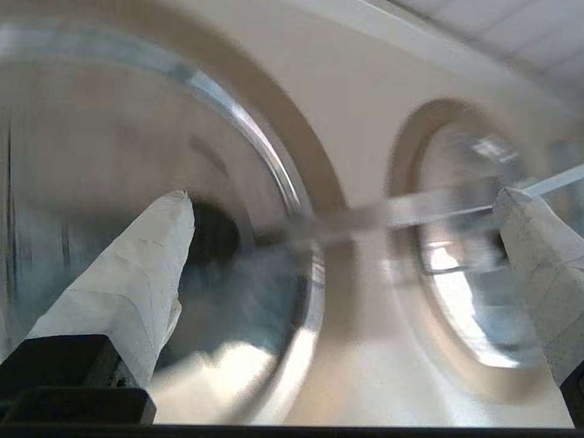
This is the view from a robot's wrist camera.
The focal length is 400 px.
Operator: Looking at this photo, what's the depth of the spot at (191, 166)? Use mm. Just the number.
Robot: 244
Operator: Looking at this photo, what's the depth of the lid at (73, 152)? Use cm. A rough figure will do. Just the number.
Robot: 22
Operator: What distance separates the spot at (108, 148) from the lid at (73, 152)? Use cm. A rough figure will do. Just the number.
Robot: 2
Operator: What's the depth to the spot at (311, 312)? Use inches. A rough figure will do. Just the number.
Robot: 10
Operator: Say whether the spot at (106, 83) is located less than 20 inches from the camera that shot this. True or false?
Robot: true
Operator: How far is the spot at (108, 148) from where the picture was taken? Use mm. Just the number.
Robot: 225
